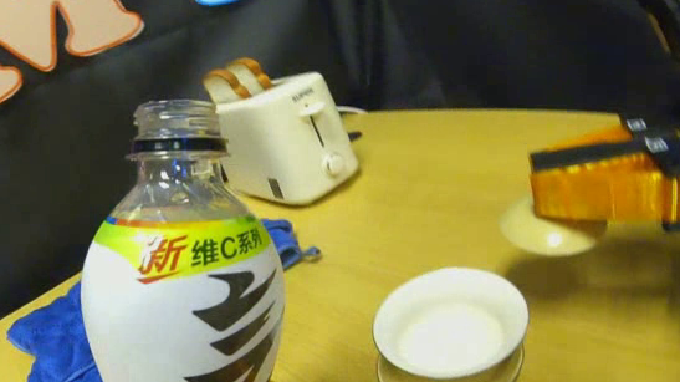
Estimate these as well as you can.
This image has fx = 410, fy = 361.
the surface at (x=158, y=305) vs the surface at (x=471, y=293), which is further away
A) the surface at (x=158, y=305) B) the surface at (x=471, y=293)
B) the surface at (x=471, y=293)
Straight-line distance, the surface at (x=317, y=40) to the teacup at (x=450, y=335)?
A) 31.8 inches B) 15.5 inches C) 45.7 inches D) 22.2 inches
A) 31.8 inches
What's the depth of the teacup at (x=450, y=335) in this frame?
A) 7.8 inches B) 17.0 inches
A) 7.8 inches
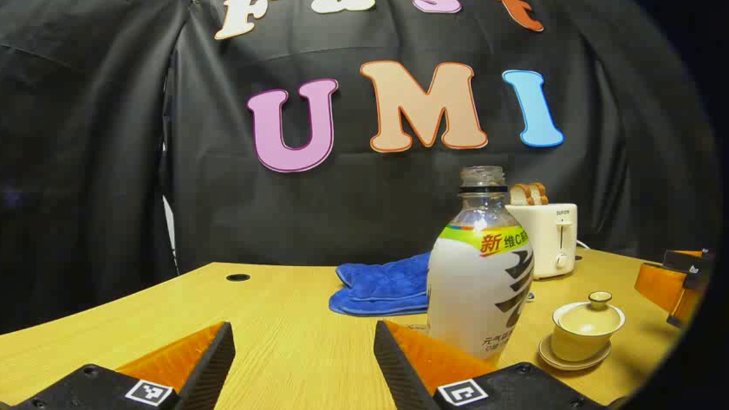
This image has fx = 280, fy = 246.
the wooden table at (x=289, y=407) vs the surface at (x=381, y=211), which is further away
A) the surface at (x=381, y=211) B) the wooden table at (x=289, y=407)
A) the surface at (x=381, y=211)
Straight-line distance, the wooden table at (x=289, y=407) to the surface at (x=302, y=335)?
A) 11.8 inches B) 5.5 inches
B) 5.5 inches
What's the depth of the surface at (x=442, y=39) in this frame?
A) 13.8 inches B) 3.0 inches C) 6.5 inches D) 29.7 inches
D) 29.7 inches
